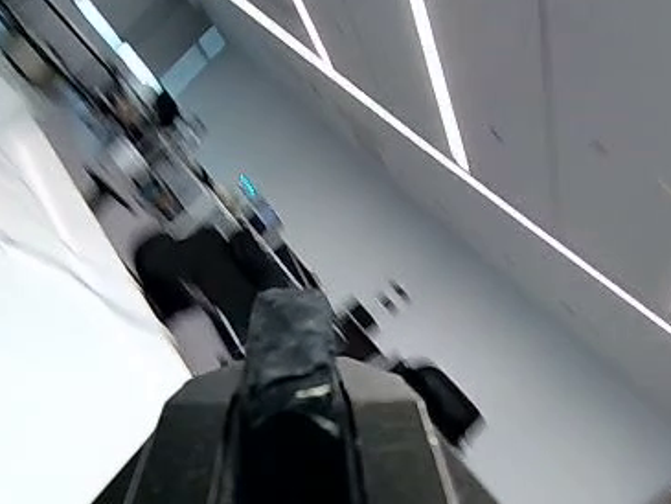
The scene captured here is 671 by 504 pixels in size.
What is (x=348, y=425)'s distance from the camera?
0.072 meters

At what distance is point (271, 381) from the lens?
76mm

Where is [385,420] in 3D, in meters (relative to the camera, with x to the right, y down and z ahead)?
(0.007, 0.022, 0.072)

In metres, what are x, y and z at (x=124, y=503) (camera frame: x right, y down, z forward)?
(-0.024, 0.029, 0.059)

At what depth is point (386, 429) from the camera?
0.230ft

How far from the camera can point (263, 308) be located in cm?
9.8

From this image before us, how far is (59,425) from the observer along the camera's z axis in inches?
17.05

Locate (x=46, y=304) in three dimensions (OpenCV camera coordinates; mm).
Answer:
(-320, 57, 591)

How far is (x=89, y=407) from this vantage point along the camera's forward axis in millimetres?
499

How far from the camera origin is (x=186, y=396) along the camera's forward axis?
0.259 feet

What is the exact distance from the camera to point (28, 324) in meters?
0.525

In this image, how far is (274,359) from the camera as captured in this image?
0.265 feet
